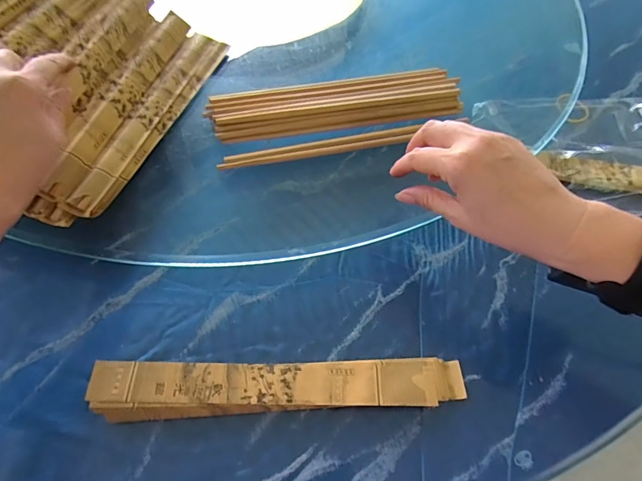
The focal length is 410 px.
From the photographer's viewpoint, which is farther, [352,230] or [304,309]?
[352,230]

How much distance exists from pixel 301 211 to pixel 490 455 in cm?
27.0

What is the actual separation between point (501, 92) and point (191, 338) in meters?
0.441

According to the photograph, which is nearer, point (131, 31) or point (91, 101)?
point (91, 101)

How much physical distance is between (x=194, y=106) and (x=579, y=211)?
36.6cm

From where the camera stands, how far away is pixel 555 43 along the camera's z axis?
1.783 ft

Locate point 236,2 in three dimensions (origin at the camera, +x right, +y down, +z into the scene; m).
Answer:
(-0.209, -0.591, 1.025)

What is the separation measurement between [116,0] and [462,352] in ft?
1.612

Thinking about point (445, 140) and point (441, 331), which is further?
point (441, 331)

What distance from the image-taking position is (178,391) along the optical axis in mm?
315

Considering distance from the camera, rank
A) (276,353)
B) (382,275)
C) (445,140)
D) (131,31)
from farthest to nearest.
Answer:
1. (131,31)
2. (382,275)
3. (276,353)
4. (445,140)

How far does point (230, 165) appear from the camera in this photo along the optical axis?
0.398 metres

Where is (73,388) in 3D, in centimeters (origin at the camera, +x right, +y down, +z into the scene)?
(-19.7, 11.7, 32.8)

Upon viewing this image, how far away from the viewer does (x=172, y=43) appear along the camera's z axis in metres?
0.459

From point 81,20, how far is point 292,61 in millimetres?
220

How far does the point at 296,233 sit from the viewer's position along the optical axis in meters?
0.421

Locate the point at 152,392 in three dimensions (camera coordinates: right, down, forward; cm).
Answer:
(-12.8, 11.6, 31.4)

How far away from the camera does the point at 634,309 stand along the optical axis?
26.7 cm

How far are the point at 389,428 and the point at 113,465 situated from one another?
8.15 inches

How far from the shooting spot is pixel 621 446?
587mm

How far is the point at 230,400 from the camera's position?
0.314 metres

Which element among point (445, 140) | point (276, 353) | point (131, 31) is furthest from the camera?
point (131, 31)

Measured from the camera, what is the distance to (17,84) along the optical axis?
0.286m
